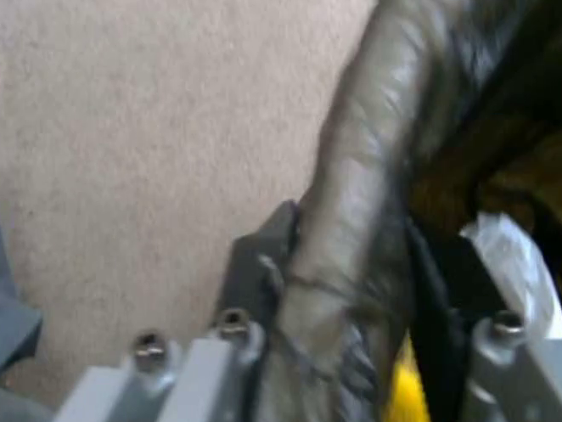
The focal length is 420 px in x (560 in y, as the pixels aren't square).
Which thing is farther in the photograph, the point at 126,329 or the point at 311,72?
the point at 311,72

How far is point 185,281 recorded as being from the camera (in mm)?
372

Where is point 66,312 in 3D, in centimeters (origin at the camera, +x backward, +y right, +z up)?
(-36.6, -18.3, -6.6)

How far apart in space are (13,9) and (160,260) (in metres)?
0.26

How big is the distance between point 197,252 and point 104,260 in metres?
0.08

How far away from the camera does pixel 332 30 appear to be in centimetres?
44.5

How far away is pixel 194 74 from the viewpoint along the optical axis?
0.42 m

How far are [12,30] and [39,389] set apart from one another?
10.69 inches

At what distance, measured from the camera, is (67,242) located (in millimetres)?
379

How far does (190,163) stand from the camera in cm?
40.0

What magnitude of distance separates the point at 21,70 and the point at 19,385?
0.23m

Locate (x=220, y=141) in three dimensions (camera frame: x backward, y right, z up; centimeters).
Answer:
(-40.8, -5.6, 4.9)

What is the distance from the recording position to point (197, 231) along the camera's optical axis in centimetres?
38.5

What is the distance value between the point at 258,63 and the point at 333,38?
0.267 ft

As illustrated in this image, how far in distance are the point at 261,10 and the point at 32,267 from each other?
11.25 inches

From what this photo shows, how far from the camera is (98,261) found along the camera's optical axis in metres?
0.38

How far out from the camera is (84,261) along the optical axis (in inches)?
14.79

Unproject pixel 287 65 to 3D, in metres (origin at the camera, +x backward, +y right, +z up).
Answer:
(-0.432, 0.008, 0.110)

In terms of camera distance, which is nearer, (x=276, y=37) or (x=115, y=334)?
(x=115, y=334)

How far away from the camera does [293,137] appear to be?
1.364ft
